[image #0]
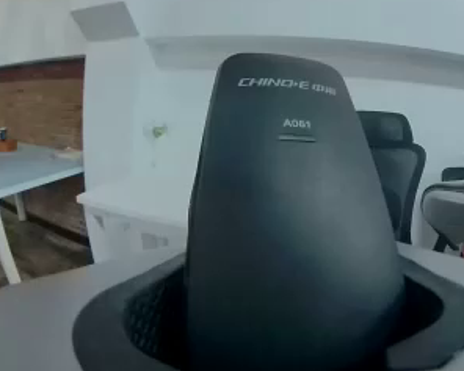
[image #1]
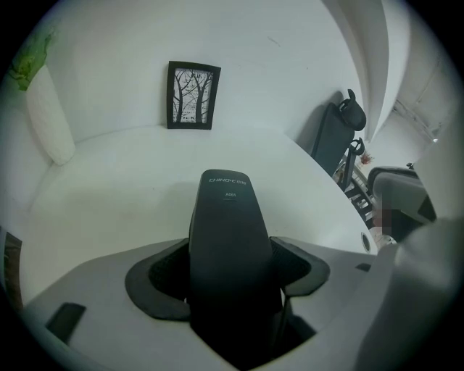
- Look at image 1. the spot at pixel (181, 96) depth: 0.19 m
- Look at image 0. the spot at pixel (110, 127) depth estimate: 1.24 m
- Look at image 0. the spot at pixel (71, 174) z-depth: 1.36 m
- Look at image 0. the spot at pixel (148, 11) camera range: 1.02 m
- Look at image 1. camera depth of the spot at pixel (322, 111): 0.42 m
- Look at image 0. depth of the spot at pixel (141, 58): 1.11 m
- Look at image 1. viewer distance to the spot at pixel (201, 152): 0.20 m
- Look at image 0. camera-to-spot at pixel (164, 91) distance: 1.29 m
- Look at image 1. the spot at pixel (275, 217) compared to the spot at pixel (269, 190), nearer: The spot at pixel (275, 217)
